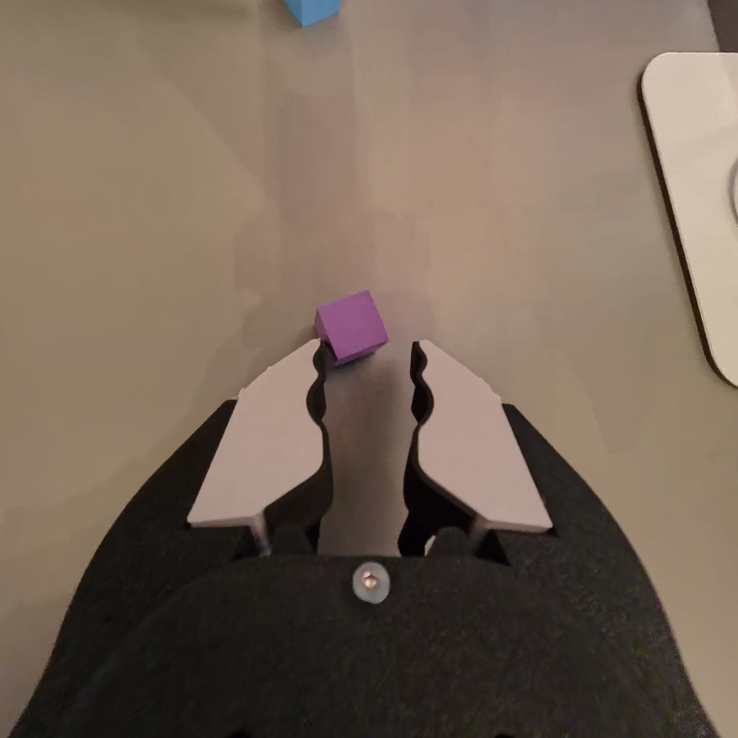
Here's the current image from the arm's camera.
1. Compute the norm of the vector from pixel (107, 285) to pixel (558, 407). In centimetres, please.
24 cm
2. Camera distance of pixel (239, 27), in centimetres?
17 cm
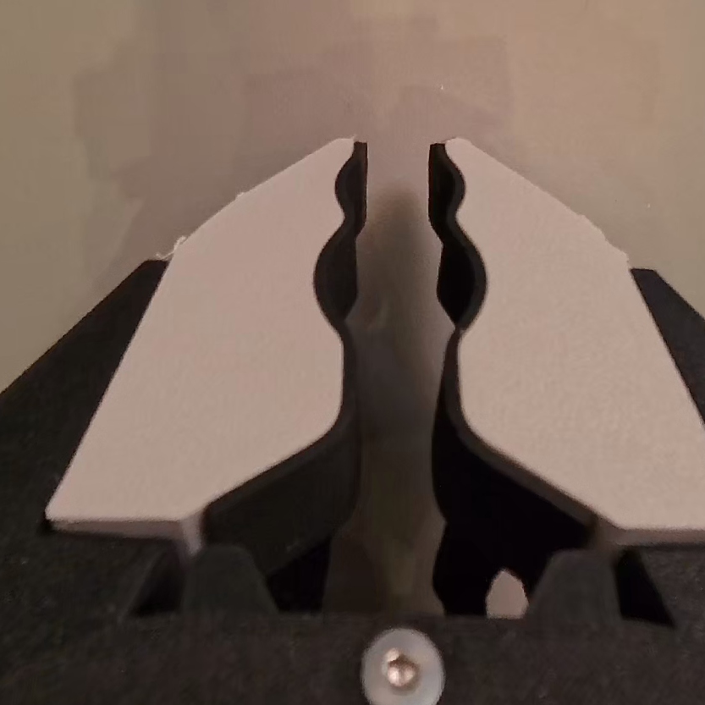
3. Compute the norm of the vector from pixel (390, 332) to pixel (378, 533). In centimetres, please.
4 cm
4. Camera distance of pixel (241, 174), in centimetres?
14 cm
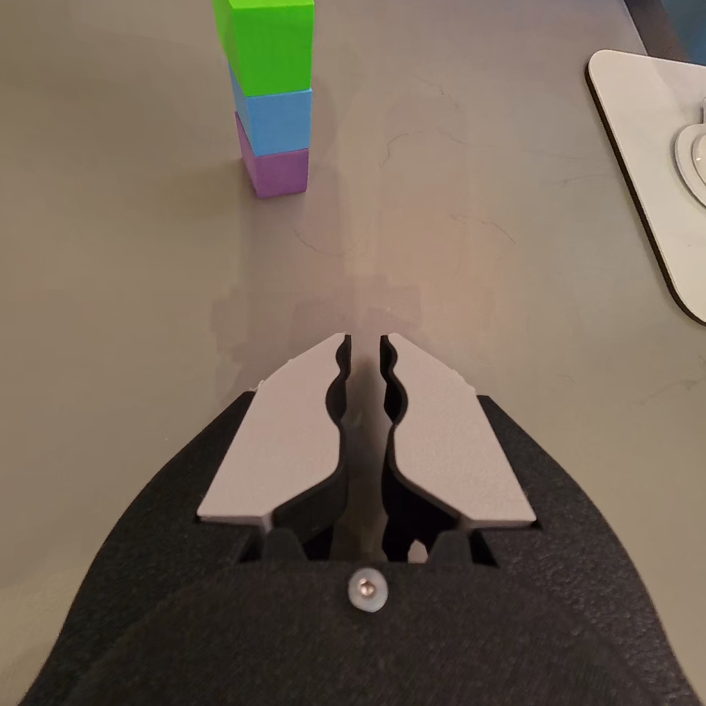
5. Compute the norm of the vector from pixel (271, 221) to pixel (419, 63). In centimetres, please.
16 cm
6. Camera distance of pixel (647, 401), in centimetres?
17 cm
